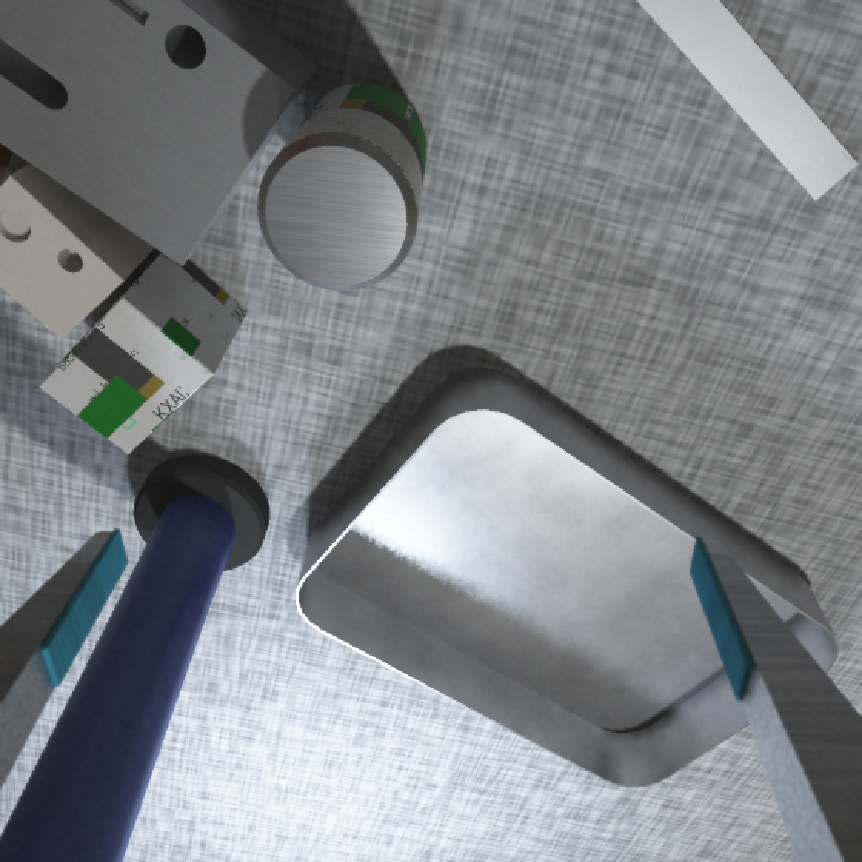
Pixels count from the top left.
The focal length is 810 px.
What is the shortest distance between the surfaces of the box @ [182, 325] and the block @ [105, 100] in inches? 1.0
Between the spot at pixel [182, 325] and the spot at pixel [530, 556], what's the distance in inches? 11.5
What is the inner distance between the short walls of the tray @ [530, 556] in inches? 13.1
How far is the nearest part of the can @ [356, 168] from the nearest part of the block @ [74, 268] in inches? 3.5
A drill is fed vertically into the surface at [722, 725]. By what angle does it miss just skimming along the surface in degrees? 0
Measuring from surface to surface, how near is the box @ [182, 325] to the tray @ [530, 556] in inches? 4.8
